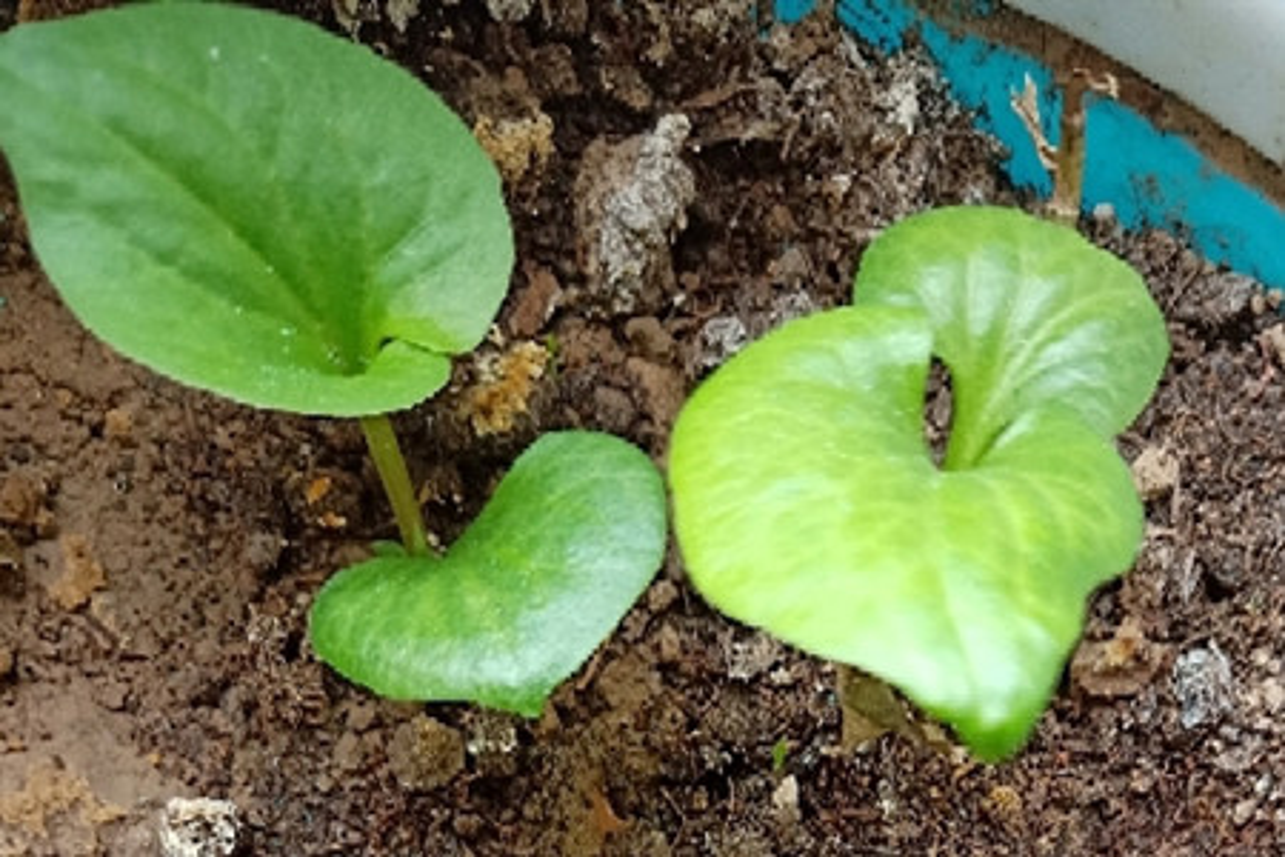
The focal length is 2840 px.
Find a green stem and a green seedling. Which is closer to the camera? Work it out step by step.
Green stem: at (395, 481), depth ≈ 25.5 cm
Green seedling: at (872, 478), depth ≈ 21.4 cm
Depths: 21.4 < 25.5
Closer: green seedling
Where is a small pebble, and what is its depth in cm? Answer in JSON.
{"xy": [1203, 684], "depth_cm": 27.3}
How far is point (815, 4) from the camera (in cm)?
29.3
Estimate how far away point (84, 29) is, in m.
0.228
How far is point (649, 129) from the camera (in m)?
0.284
